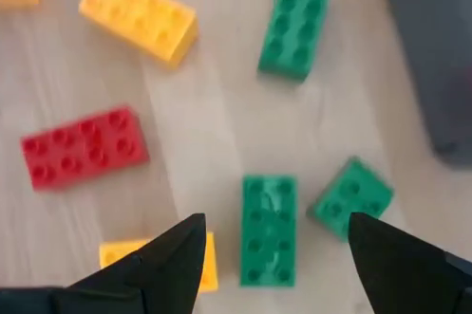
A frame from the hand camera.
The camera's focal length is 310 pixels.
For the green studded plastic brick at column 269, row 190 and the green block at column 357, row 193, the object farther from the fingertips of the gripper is the green block.
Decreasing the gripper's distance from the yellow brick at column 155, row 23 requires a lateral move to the left.
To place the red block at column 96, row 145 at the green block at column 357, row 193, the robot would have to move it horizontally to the right in the image.
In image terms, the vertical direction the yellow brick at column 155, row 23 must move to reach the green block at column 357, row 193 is down.
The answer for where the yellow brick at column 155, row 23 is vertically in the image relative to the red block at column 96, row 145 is up.
